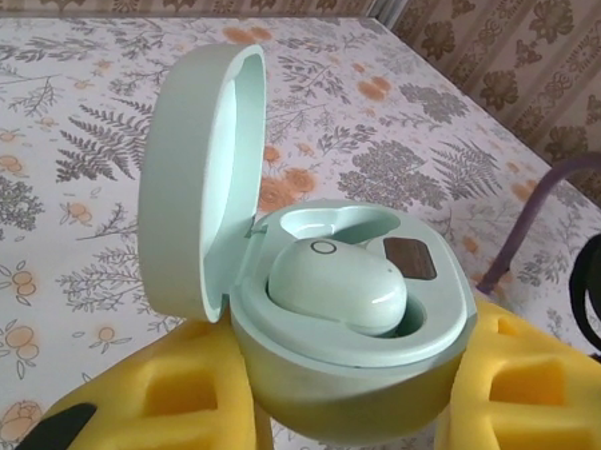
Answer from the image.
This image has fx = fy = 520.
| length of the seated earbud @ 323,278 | 0.8 inches |
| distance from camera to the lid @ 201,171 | 2.4 inches |
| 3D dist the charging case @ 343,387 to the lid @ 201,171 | 1.3 inches |
